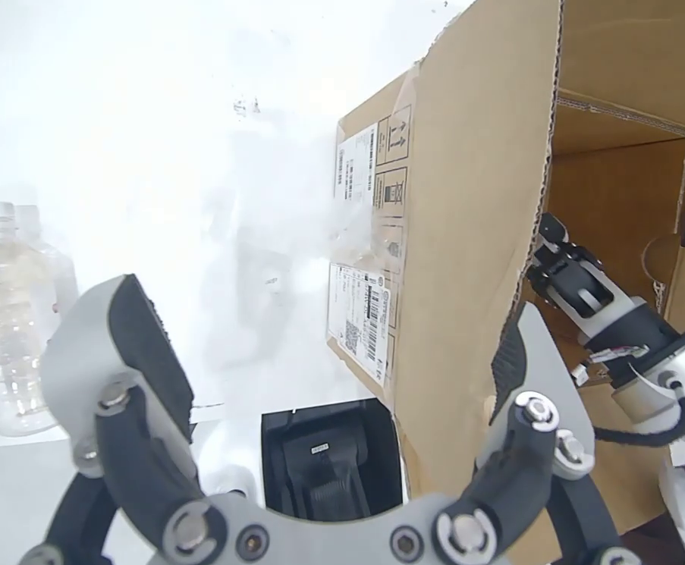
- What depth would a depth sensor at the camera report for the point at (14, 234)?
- 0.288 m
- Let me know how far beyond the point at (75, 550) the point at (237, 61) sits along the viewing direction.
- 0.261 m
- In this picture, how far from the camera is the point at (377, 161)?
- 0.266 m
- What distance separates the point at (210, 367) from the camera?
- 0.367 m
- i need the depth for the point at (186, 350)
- 0.355 m
